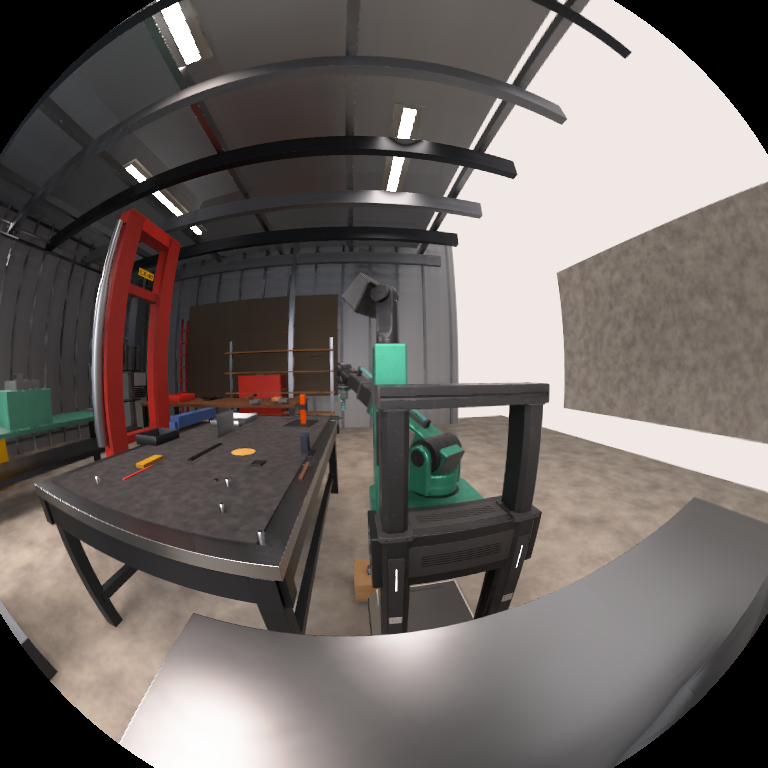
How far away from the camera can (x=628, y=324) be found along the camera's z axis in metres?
5.34

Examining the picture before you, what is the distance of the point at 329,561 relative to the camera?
1566mm

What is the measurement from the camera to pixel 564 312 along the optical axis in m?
8.22

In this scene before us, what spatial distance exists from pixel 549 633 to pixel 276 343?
6559 millimetres

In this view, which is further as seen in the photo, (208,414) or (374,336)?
(374,336)

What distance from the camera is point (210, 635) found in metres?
0.12

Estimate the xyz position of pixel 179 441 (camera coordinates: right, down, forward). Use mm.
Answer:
(-1384, 389, 1431)

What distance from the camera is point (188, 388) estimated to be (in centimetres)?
577.3

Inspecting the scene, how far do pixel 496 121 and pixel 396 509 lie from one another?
3759 mm

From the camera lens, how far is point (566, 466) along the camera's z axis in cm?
303.3

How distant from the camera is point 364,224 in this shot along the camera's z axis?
17.084ft

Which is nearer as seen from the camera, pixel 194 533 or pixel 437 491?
pixel 194 533

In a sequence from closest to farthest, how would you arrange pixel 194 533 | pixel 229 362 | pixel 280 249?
pixel 194 533 < pixel 280 249 < pixel 229 362

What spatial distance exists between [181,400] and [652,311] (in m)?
10.95

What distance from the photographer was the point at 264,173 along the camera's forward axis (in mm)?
3128

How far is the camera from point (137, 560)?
459 mm

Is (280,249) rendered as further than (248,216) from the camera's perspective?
Yes

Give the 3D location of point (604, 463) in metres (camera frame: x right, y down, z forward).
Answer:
(3.183, 1.148, 2.858)

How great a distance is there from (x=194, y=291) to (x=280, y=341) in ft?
10.48

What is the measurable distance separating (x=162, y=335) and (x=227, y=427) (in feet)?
7.37

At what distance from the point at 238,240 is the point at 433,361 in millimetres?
5302

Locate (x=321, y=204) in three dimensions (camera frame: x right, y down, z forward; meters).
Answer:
(-0.970, -2.785, 3.466)

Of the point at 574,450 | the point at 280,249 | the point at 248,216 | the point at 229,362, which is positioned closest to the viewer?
the point at 574,450
